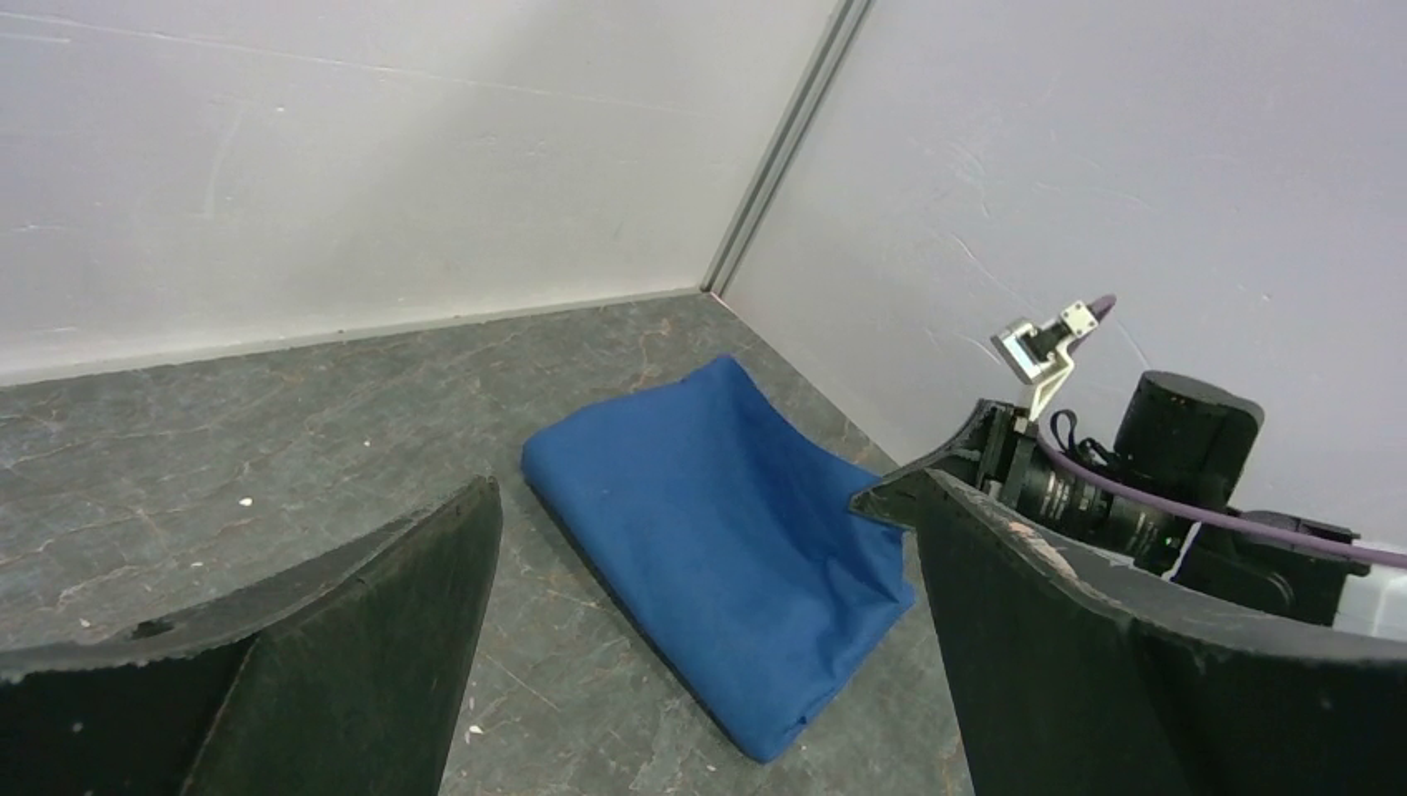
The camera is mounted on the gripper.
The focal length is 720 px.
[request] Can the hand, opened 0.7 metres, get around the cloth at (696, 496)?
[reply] Yes.
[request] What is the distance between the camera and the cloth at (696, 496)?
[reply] 60.8 centimetres.
